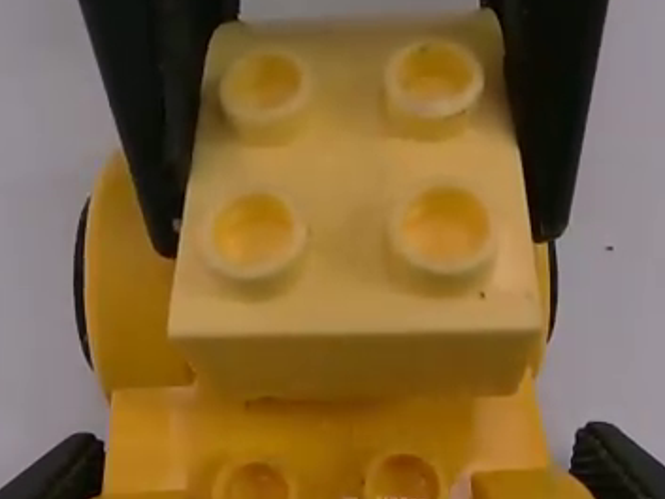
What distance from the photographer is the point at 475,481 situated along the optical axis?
81mm

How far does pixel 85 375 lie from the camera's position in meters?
0.112

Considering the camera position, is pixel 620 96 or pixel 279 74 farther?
pixel 620 96

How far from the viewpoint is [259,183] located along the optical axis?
71 millimetres

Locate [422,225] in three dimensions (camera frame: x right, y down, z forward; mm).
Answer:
(8, -2, 68)

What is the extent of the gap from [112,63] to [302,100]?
18 millimetres

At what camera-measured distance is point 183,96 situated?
0.234 ft

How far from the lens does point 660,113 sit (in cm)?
13.7

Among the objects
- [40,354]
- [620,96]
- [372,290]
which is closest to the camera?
[372,290]

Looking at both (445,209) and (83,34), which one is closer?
(445,209)

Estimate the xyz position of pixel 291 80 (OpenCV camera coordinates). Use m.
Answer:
(-0.004, -0.018, 0.076)

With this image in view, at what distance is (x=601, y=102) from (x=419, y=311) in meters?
0.091

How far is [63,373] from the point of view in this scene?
0.112m

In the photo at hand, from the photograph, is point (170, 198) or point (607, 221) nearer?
point (170, 198)

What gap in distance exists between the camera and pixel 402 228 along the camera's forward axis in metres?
0.066

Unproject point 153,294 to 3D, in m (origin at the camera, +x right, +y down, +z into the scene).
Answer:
(-0.021, 0.005, 0.087)

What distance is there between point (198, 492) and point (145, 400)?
1.3cm

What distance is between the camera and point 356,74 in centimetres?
7.6

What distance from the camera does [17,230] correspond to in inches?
4.91

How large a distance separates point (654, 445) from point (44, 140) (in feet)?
0.373

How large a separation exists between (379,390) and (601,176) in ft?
0.244

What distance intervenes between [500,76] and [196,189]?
0.108ft

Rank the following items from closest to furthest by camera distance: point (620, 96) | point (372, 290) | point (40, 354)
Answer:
point (372, 290) < point (40, 354) < point (620, 96)
